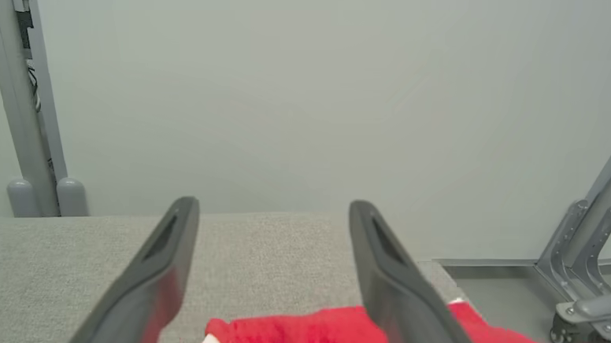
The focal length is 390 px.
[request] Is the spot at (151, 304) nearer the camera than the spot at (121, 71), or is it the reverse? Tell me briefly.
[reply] The spot at (151, 304).
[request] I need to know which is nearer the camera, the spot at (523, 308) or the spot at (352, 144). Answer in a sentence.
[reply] It's the spot at (352, 144).
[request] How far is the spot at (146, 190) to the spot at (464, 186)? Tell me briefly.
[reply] Straight line: 60.0cm.
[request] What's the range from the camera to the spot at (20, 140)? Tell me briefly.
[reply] Maybe 53.4cm.
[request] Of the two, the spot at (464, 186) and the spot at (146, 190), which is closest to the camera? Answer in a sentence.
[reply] It looks like the spot at (146, 190) is nearer.
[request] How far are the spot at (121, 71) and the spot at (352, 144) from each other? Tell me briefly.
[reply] Looks like 38.0cm.
